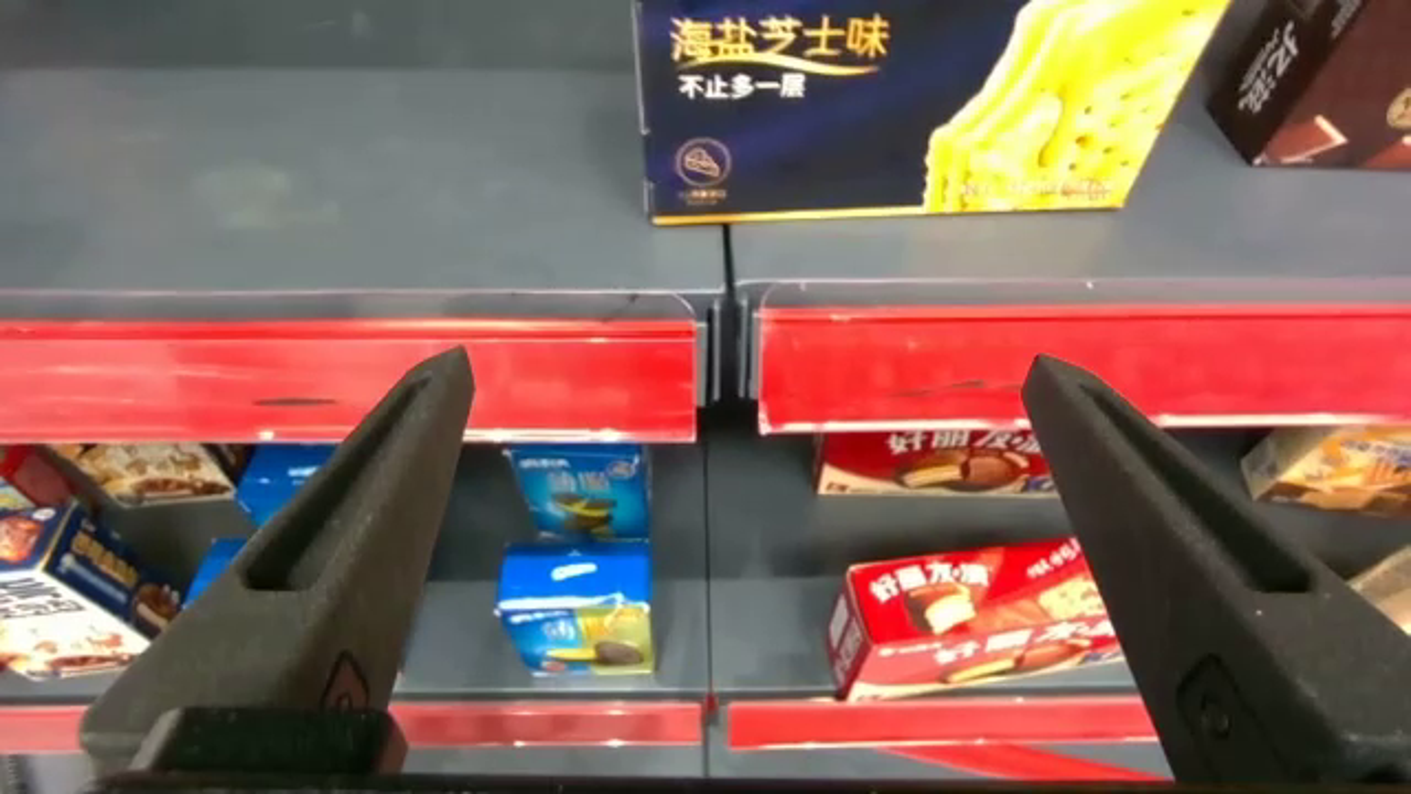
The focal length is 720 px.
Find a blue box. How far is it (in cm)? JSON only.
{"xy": [576, 587], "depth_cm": 45.3}
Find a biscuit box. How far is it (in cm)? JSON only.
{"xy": [841, 109], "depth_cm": 20.8}
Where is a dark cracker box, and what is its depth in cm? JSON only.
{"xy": [1310, 102], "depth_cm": 23.5}
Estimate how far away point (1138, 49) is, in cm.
19.7
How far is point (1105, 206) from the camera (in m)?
0.236
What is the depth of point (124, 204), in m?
0.250
